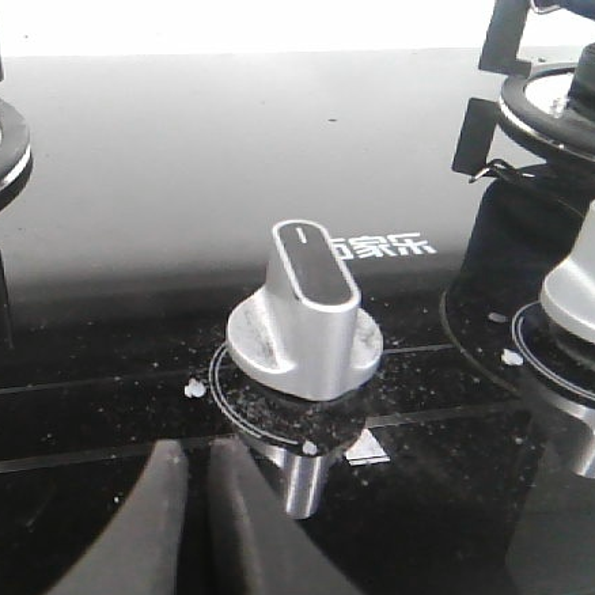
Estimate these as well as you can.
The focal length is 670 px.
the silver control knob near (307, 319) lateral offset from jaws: right by 0.03 m
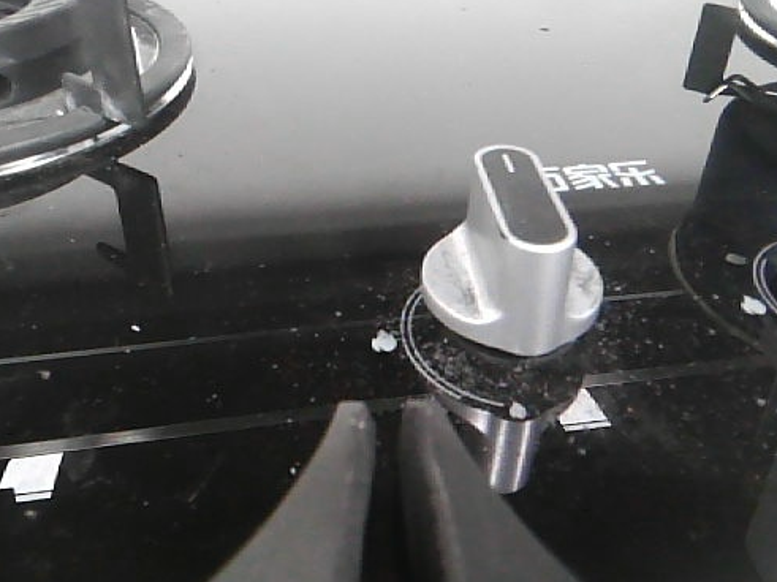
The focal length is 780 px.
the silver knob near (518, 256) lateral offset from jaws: right by 0.03 m
